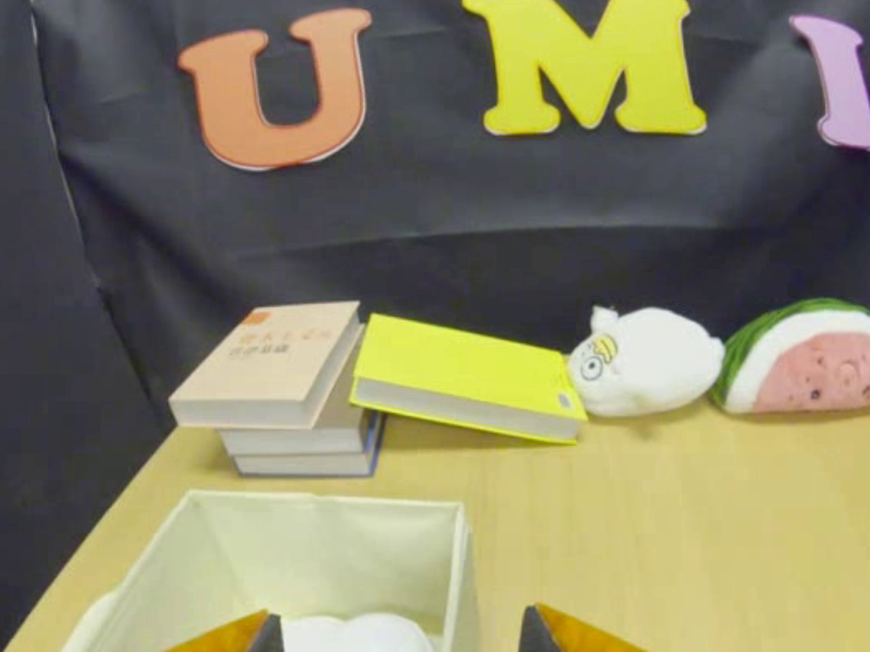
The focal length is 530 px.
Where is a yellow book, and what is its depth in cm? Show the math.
Position in the image: (474, 380)
Endpoints: (357, 359), (580, 405)
Span in the image = √((580 - 357)² + (405 - 359)²) = 228 px
Actual span ≈ 26.0 cm
Distance from the camera = focal length × actual span / span in the image = 530 × 26.0 / 228 = 60.4 cm
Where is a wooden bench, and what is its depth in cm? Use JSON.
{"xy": [755, 570], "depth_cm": 36.8}
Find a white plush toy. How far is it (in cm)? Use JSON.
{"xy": [647, 360], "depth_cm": 56.7}
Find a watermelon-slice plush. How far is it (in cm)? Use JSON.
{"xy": [816, 360], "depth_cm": 49.8}
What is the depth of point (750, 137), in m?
0.622
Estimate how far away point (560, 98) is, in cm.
65.7
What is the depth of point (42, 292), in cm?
75.9
